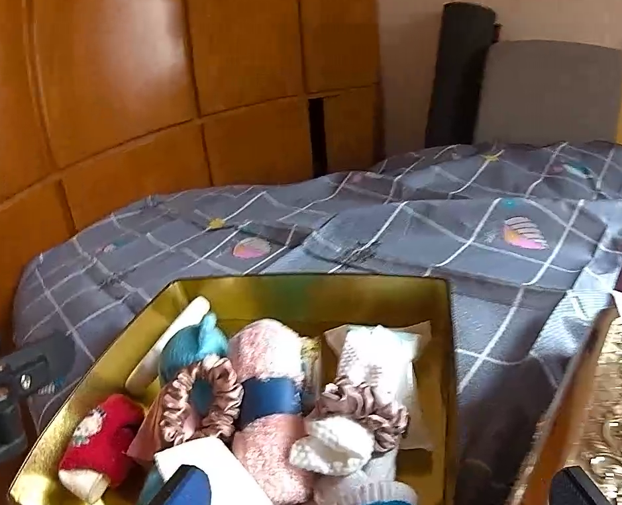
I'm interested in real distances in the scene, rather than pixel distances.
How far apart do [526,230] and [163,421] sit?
488 millimetres

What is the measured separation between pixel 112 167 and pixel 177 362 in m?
0.762

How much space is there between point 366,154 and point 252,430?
1364 mm

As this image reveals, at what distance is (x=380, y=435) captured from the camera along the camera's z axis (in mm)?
203

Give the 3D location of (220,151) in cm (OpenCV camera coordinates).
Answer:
(-24.9, -28.3, 107.9)

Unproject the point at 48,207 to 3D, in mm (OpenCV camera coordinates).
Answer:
(-583, -135, 769)

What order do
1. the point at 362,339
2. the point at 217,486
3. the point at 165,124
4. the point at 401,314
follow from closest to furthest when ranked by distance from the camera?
the point at 217,486
the point at 362,339
the point at 401,314
the point at 165,124

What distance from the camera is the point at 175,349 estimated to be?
274mm

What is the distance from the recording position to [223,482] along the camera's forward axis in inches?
7.07

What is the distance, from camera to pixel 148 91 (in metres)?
0.882

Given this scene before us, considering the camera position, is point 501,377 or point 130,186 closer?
point 501,377

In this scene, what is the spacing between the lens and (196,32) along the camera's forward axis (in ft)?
3.002

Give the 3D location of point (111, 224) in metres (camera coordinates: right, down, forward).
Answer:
(-0.443, -0.083, 0.831)

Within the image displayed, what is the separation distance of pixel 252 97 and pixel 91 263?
26.17 inches

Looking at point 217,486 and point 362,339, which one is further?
point 362,339

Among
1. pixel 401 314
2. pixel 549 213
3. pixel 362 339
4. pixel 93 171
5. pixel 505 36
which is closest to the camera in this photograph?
pixel 362 339

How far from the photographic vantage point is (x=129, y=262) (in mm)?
623

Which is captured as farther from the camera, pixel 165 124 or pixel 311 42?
pixel 311 42

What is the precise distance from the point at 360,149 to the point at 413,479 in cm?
134.1

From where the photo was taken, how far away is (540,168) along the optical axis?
662mm

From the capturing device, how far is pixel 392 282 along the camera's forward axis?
0.344 meters

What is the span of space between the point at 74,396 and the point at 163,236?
0.456m

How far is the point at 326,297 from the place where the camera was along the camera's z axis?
0.369 meters
